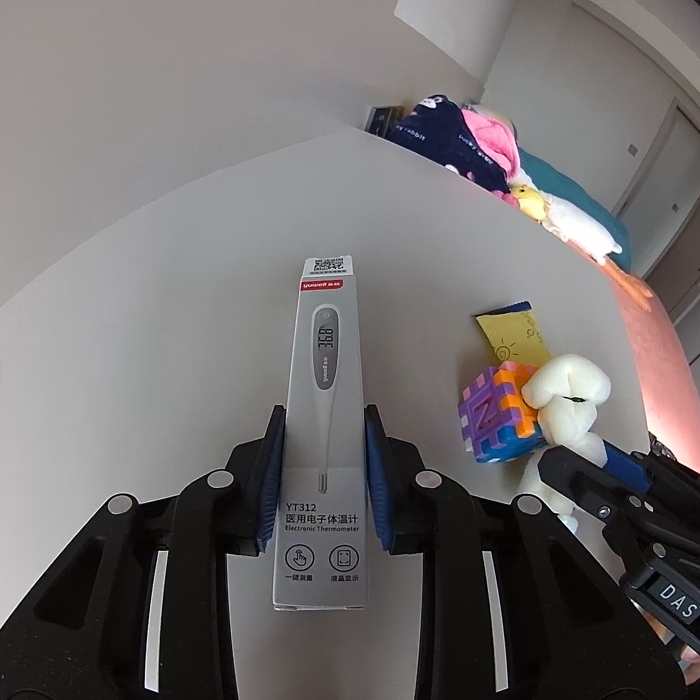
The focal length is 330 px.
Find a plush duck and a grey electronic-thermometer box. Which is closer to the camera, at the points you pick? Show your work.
Plush duck: at (579, 220), depth ≈ 121.2 cm
Grey electronic-thermometer box: at (325, 334), depth ≈ 13.4 cm
Comparison: 13.4 < 121.2
Answer: grey electronic-thermometer box
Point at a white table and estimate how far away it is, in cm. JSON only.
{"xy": [138, 322], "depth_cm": 15.4}
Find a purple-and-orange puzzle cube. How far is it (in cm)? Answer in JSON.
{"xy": [492, 421], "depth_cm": 13.9}
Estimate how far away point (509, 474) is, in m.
0.152
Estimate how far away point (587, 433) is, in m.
0.108
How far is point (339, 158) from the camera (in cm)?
34.9
